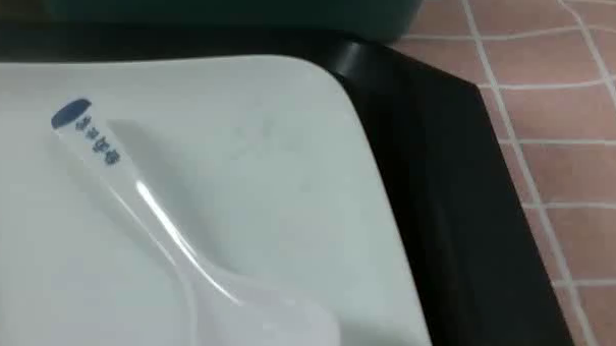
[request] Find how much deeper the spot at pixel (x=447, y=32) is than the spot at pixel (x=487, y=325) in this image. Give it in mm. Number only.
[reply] 186
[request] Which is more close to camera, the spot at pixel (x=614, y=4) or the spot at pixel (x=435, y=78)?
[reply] spot at pixel (x=435, y=78)
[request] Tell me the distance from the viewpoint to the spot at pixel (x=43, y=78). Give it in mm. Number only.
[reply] 363
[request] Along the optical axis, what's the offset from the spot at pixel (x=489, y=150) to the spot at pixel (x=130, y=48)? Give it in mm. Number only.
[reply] 66
